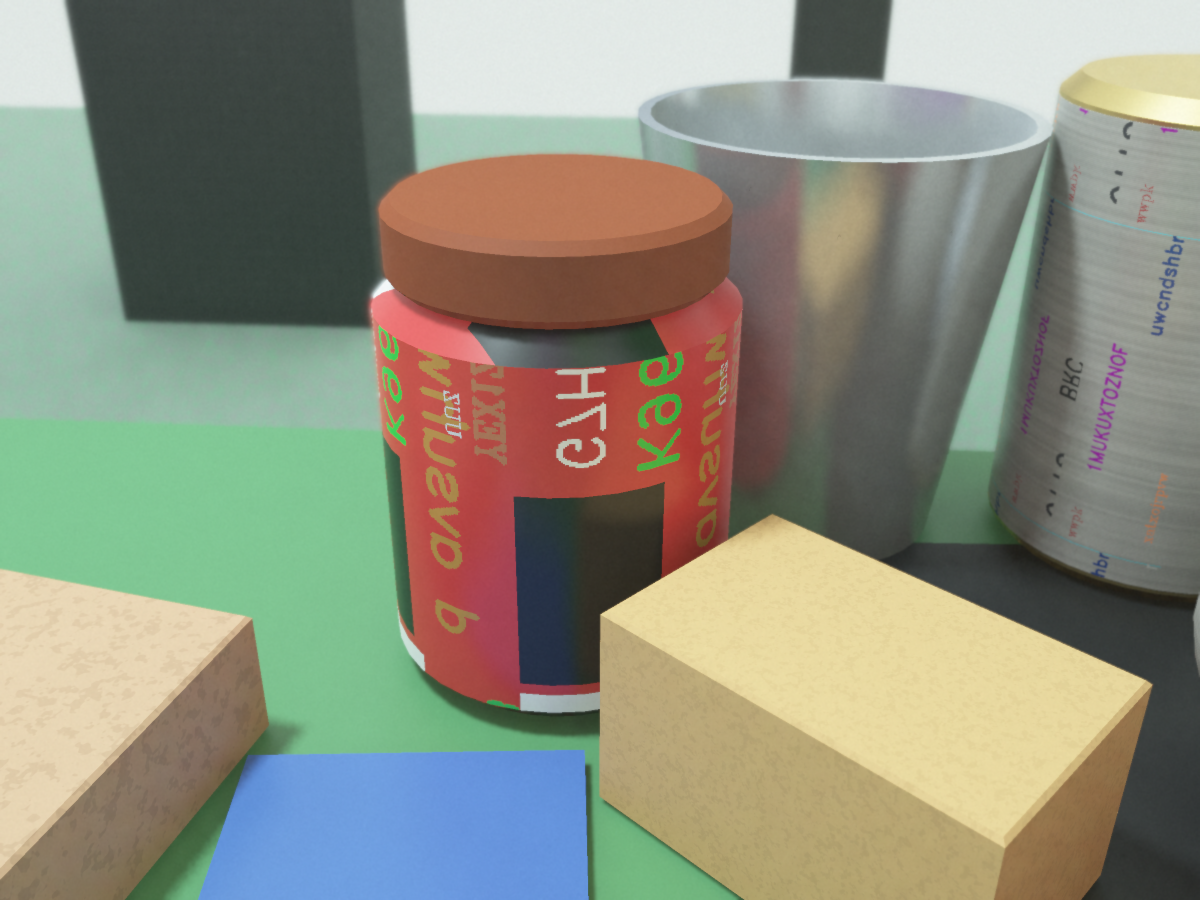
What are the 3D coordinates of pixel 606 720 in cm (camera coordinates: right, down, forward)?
(0.1, 4.6, 20.2)

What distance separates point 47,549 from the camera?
0.942ft

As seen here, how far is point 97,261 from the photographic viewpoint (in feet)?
9.606

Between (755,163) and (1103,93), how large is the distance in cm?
7.5

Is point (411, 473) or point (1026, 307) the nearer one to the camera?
point (411, 473)

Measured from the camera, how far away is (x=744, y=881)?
189 millimetres

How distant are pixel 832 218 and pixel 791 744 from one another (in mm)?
108

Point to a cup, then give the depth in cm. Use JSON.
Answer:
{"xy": [854, 282], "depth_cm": 23.8}

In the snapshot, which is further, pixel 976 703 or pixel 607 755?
pixel 607 755

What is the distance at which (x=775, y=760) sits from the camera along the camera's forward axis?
0.572 ft

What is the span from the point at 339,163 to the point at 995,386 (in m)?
1.367

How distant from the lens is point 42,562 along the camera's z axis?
0.925 feet

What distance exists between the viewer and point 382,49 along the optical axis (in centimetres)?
245.7

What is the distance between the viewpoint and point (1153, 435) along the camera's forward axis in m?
0.250

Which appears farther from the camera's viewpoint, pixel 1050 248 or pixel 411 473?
pixel 1050 248

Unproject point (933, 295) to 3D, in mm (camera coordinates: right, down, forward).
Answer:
(69, -32, 242)

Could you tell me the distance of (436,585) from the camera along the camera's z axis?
0.726 feet

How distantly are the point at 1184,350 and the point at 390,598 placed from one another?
0.178m
